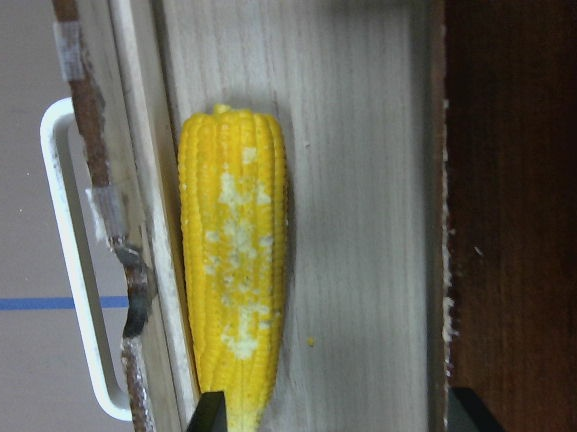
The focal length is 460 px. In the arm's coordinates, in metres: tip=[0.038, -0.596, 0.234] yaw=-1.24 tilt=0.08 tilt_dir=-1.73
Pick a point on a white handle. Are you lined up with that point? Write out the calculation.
White handle: pixel (112, 399)
Going straight down, the gripper lands at: (307, 312)
Gap right in the picture ≈ -0.106 m
Gap up in the picture ≈ -0.037 m
Picture right, in the arm's axes = (cos(yaw), sin(yaw)) = (cos(-1.24), sin(-1.24)) = (0.325, -0.946)
Picture up, in the arm's axes = (-sin(yaw), cos(yaw)) = (0.946, 0.325)
Move = gap right * picture right + gap up * picture up = -0.106 * (0.325, -0.946) + (-0.037) * (0.946, 0.325) = (-0.069, 0.088) m
New position = tip + move = (0.038, -0.596) + (-0.069, 0.088) = (-0.031, -0.508) m
Length of the move = sqrt((-0.069)^2 + 0.088^2) = 0.112 m
Lined up (within 0.02 m)? 0.112 >= 0.02, so no
